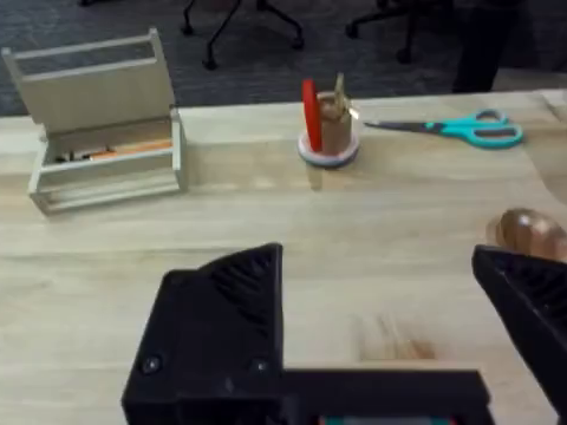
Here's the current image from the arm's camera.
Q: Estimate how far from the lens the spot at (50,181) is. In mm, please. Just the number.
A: 556
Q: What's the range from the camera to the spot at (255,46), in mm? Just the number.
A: 2545
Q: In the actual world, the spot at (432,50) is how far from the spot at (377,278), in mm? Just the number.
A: 2294
